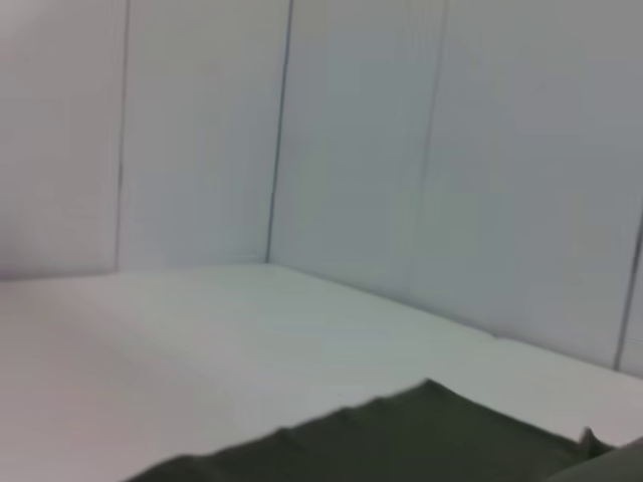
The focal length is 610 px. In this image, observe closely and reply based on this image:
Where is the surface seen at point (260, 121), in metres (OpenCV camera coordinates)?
(-0.116, -0.267, 1.316)

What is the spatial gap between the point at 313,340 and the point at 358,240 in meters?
0.41

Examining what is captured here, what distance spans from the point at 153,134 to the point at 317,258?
1.398ft

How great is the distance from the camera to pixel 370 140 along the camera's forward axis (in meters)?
1.20

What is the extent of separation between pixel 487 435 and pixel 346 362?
9.22 inches

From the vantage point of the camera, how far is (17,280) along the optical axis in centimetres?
101.1

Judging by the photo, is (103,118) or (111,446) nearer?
(111,446)

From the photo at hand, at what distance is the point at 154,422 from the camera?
22.47 inches

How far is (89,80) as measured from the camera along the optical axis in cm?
102.4

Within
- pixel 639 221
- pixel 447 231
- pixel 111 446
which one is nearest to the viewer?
pixel 111 446

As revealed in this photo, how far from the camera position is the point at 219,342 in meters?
0.82

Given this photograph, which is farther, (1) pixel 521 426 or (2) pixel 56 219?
(2) pixel 56 219

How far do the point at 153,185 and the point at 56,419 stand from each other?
25.84 inches

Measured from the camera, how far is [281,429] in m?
0.58

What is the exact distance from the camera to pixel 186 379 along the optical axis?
2.237ft

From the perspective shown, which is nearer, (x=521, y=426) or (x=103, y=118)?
(x=521, y=426)

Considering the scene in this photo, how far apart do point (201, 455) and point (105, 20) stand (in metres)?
0.79

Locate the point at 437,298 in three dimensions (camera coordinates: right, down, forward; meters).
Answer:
(0.224, 0.098, 1.116)

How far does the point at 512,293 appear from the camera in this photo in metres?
1.01

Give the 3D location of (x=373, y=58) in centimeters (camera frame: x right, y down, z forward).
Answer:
(11.4, -36.2, 119.1)

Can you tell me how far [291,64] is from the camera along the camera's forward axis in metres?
1.33

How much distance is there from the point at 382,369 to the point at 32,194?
631 millimetres

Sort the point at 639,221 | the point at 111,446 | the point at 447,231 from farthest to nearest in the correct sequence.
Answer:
the point at 447,231, the point at 639,221, the point at 111,446
